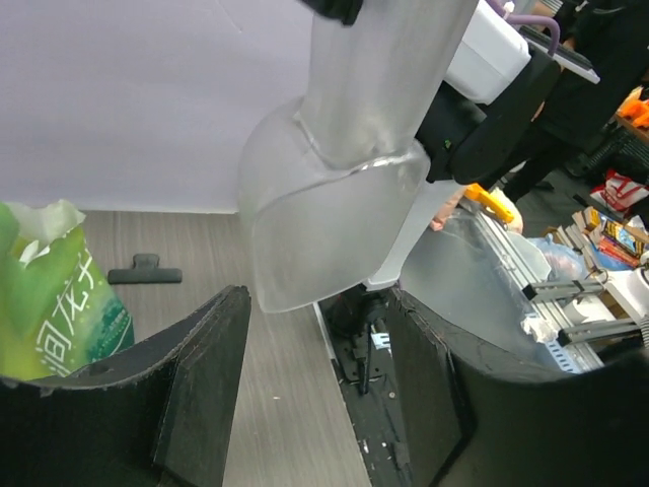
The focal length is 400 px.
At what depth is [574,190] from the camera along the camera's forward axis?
11.227 feet

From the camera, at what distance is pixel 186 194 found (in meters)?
0.742

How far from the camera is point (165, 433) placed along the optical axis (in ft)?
0.225

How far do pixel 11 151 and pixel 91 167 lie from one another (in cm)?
10.3

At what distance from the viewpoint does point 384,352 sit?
2.135ft

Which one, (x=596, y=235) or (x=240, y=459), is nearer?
(x=240, y=459)

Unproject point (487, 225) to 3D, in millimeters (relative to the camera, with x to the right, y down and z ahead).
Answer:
(410, -50, 1006)

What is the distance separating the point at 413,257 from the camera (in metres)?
0.839

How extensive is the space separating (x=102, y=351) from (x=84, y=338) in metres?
0.029

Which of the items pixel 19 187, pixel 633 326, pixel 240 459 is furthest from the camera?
pixel 633 326

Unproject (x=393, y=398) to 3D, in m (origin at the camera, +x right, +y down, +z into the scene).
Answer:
(0.103, 0.229, 0.597)

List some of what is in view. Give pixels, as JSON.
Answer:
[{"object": "scoop", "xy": [335, 192]}]

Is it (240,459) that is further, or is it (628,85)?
(628,85)

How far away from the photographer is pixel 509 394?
0.052 meters

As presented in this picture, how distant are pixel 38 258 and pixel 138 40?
363mm

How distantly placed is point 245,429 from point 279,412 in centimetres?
5.0

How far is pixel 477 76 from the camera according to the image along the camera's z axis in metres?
0.308

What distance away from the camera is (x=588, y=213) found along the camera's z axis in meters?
2.040
